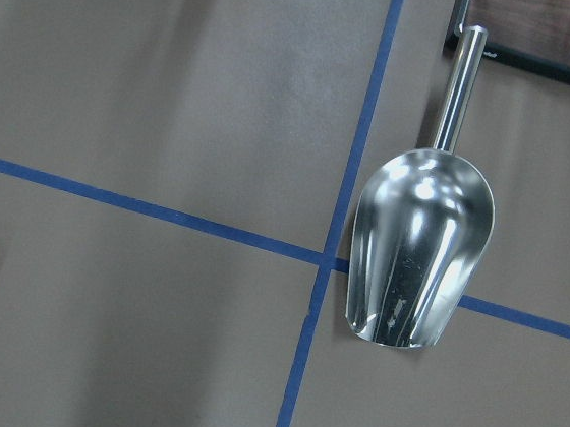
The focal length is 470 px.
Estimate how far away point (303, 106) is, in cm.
38.4
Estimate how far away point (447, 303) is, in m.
0.336
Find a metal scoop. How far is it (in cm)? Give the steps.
Position in the image: (424, 216)
Edge pixels: (386, 165), (492, 218)
Span in pixels = √((492 - 386)² + (218 - 165)²) = 119 px
Real span ≈ 8.2 cm
Distance = focal length · real span / span in pixels = 470 · 8.2 / 119 = 32.4 cm
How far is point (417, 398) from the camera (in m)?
0.356
